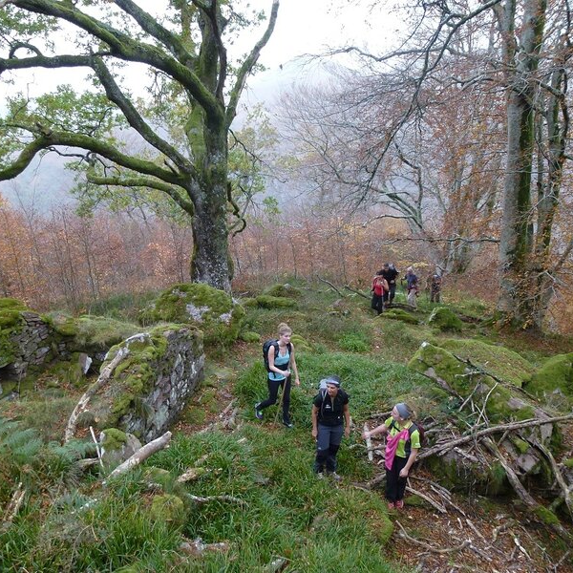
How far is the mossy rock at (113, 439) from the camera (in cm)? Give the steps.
Edges: (100, 440), (126, 440)
Physical size ≈ 26.8 cm
Apparent size = 126 - 100 = 26 px
Focal length ≈ 370 px
Distance = focal length × physical size / apparent size = 370 × 26.8 / 26 = 381.4 cm
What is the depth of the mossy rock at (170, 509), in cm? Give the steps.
Edges: (149, 509), (185, 509)
Physical size ≈ 29.5 cm
Apparent size = 185 - 149 = 36 px
Distance = focal length × physical size / apparent size = 370 × 29.5 / 36 = 303.2 cm
